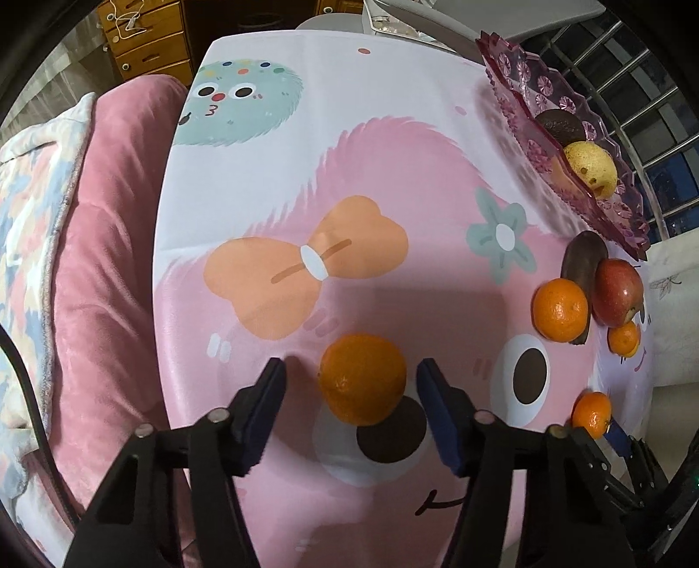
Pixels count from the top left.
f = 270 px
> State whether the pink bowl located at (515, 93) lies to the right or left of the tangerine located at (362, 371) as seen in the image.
Right
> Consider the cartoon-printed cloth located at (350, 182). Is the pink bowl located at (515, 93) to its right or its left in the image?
Right
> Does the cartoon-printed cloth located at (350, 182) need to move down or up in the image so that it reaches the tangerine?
Down
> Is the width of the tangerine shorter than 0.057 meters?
Yes
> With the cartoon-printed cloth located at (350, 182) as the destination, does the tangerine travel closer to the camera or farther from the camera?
Farther
